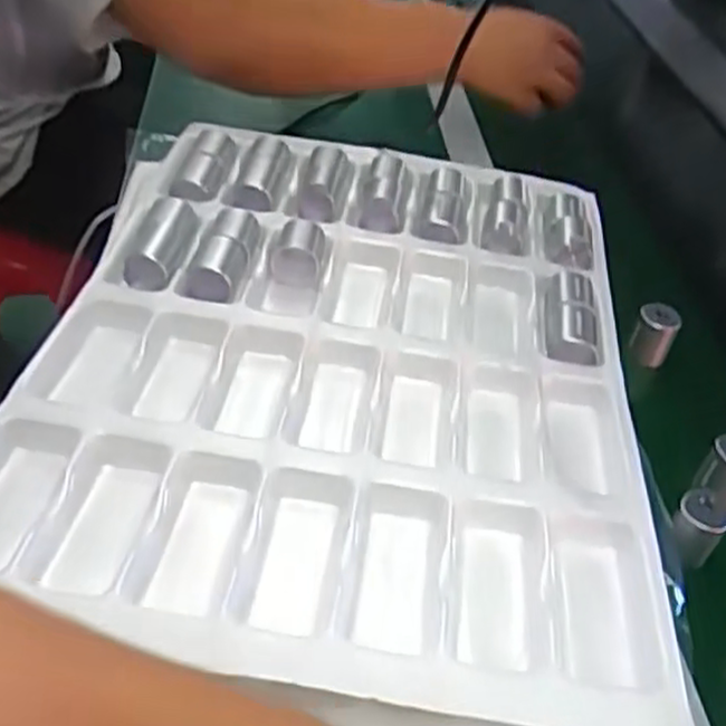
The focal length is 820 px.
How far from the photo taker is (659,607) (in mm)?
338

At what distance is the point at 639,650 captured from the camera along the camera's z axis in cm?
32.0

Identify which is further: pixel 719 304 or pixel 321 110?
pixel 719 304

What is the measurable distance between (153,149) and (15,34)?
0.953 ft

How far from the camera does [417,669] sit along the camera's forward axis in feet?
1.001

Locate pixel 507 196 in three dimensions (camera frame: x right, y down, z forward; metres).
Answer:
(0.100, -0.114, 0.587)

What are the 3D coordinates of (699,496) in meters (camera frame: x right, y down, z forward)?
(0.191, 0.077, 0.464)

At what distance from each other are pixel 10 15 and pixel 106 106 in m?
0.289

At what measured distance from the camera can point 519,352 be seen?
1.588ft

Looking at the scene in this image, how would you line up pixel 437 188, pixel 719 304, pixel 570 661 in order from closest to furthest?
pixel 570 661, pixel 437 188, pixel 719 304

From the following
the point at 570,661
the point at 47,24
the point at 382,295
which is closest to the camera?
the point at 570,661

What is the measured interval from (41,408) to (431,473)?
0.636 feet

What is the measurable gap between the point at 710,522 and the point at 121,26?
1.963 feet

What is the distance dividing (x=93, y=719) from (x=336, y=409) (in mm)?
297

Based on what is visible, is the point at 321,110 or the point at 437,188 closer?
the point at 437,188

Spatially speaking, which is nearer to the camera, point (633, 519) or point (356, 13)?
point (633, 519)

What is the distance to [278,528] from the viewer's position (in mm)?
390

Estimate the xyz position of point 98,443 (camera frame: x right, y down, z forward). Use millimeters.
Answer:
(-127, 39, 389)

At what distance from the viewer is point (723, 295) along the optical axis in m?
1.651

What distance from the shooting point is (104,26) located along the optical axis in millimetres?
723

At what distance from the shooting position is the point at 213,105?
75.9 cm

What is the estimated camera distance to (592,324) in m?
0.502

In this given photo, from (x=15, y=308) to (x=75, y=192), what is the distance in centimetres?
41.9
